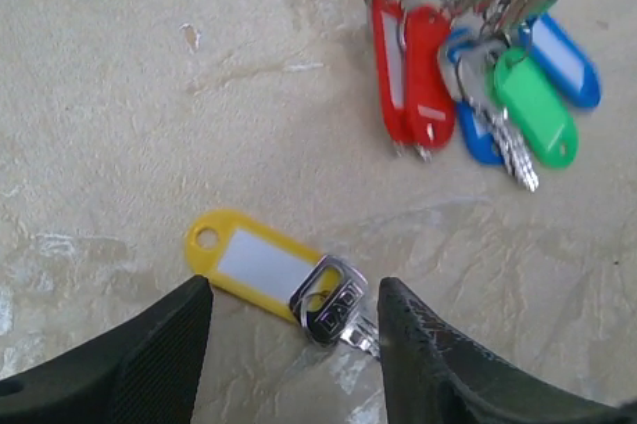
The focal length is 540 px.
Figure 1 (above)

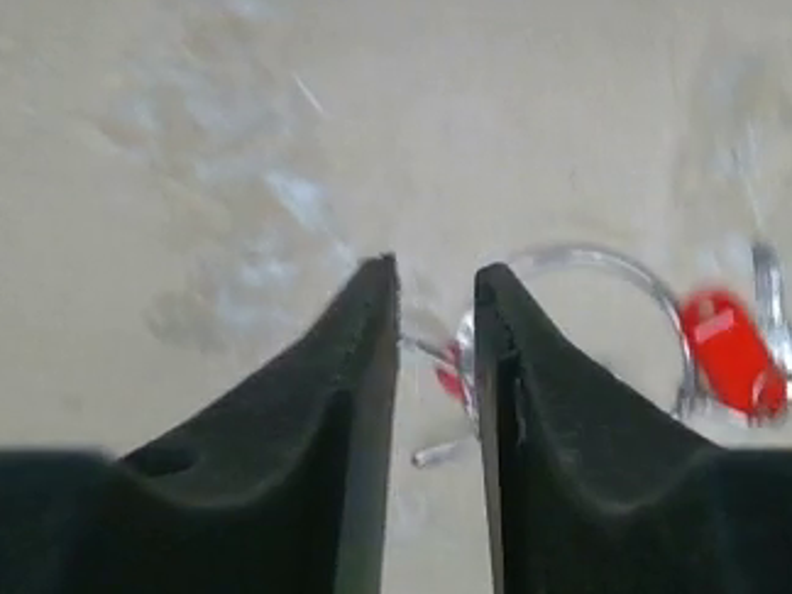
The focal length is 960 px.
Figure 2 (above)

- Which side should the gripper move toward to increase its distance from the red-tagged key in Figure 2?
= left
